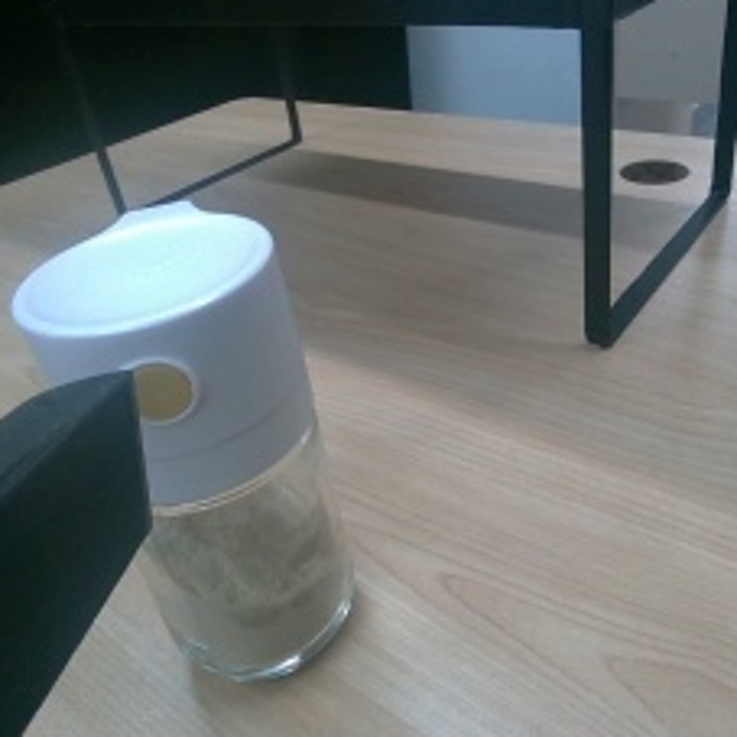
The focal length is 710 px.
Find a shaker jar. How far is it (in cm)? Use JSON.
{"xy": [206, 511], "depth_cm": 19.6}
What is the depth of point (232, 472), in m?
0.191
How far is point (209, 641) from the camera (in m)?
0.230
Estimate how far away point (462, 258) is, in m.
0.523
